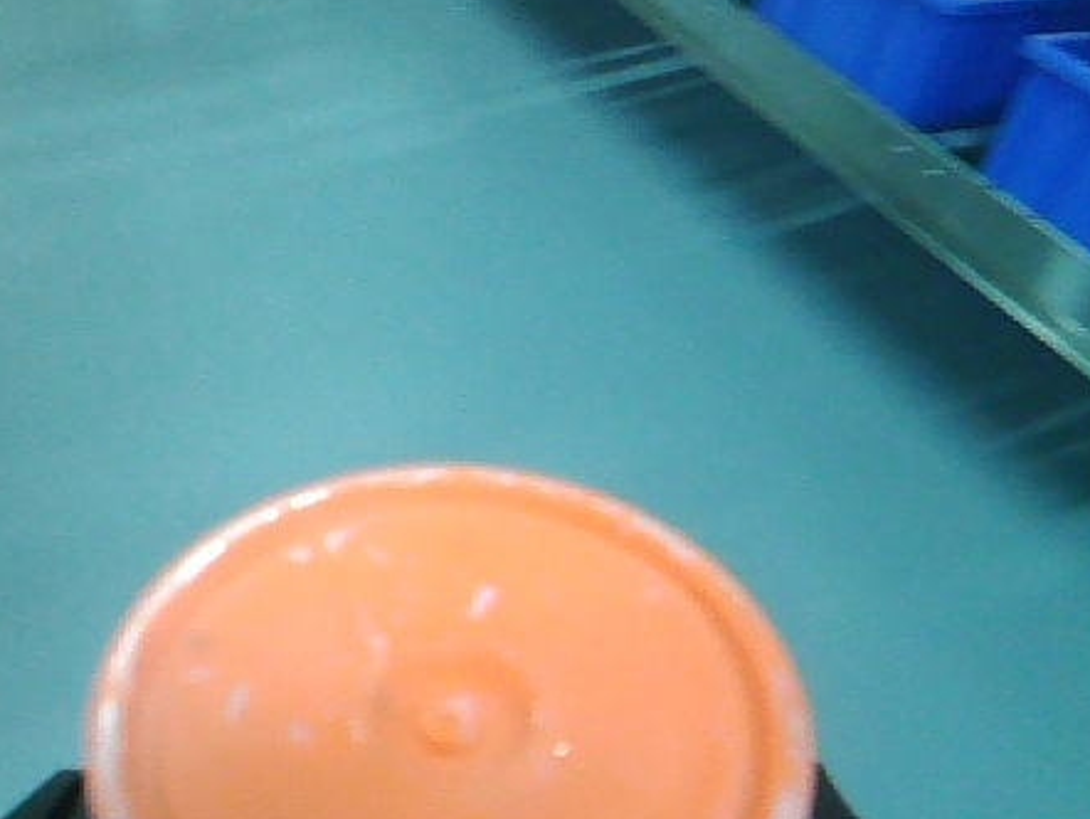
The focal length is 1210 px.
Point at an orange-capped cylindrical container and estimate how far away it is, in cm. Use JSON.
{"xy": [454, 748], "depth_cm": 8.4}
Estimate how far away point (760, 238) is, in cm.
188.6
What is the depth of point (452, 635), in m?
0.091
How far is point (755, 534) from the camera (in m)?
1.522
